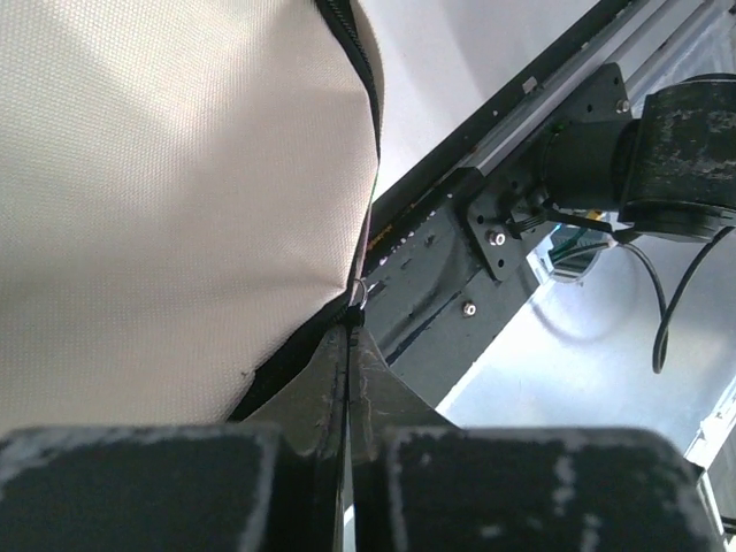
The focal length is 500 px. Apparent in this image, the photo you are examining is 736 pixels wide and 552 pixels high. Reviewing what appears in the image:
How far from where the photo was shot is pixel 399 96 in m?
0.30

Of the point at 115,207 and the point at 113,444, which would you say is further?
the point at 115,207

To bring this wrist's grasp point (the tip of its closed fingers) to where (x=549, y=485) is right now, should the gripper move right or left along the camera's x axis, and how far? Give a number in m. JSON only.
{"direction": "right", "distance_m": 0.017}

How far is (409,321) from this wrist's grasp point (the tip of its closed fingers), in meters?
0.19

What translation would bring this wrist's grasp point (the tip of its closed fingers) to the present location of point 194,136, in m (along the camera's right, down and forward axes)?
(-0.057, -0.069, 0.027)

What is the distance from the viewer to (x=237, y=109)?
177 mm

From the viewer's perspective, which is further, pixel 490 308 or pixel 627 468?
pixel 490 308

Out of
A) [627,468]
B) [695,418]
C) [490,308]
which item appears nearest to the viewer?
[627,468]

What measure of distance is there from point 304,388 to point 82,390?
0.12 m

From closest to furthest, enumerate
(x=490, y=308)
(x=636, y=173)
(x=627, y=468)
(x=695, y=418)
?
(x=627, y=468)
(x=636, y=173)
(x=490, y=308)
(x=695, y=418)

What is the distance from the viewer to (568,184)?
345 mm

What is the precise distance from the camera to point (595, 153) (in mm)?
326

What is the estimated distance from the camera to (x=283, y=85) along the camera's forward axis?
177mm

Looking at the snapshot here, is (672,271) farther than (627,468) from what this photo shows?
Yes

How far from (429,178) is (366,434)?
27.9 centimetres

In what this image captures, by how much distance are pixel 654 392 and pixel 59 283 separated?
1.936 feet

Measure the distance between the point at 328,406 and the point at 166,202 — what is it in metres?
0.12

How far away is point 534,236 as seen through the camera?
0.38 metres

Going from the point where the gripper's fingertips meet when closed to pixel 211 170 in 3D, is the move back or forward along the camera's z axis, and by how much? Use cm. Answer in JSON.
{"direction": "forward", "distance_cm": 3.1}

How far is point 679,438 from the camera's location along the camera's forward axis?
24.06 inches

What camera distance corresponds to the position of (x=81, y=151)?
0.530 ft

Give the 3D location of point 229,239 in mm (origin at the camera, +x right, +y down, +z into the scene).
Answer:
(-51, -13, 182)

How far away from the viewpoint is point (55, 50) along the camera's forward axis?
5.78 inches

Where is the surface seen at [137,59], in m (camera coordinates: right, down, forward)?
(-0.076, -0.071, 0.159)

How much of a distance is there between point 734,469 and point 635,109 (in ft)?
12.12

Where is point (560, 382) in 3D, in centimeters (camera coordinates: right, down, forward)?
(17.4, 9.6, 44.9)

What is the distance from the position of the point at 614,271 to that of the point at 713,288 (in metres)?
0.22
